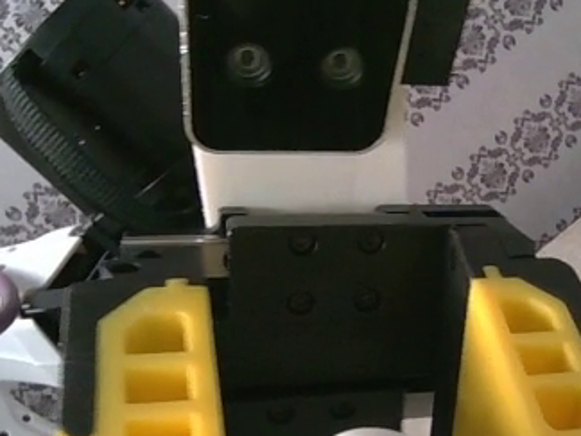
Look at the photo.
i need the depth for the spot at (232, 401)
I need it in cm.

16.1 cm.

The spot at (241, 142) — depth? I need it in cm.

15.3 cm.

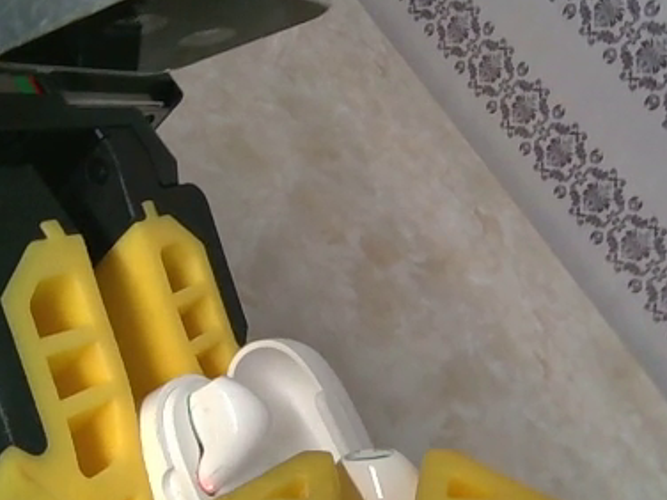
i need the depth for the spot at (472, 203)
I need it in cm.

70.4 cm.

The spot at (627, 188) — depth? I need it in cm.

65.2 cm.

